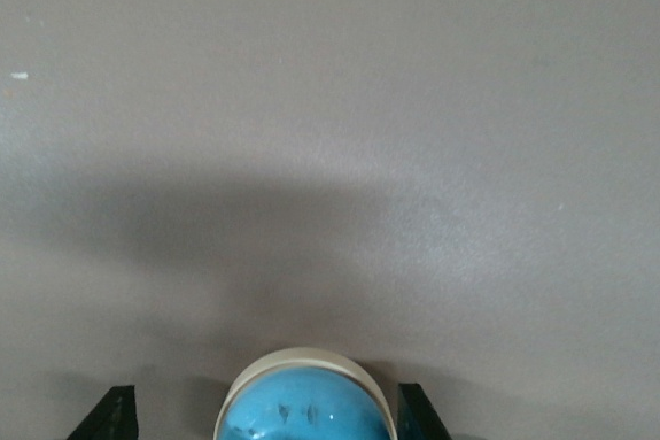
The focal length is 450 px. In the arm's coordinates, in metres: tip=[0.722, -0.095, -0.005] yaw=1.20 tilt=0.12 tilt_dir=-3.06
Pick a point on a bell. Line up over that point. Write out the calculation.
Bell: pixel (304, 429)
Spot straight below the gripper: (266, 392)
Offset right in the image: about 0.015 m
Offset up in the image: about 0.003 m
Image right, in the arm's axes = (cos(yaw), sin(yaw)) = (cos(1.20), sin(1.20)) = (0.362, 0.932)
Image up, in the arm's axes = (-sin(yaw), cos(yaw)) = (-0.932, 0.362)
Move = offset right * image right + offset up * image up = 0.015 * (0.362, 0.932) + 0.003 * (-0.932, 0.362) = (0.003, 0.015) m
New position = tip + move = (0.722, -0.095) + (0.003, 0.015) = (0.725, -0.080) m
Distance to move = sqrt(0.003^2 + 0.015^2) = 0.015 m
Lined up to begin with (within 0.02 m)? 0.015 < 0.02, so yes
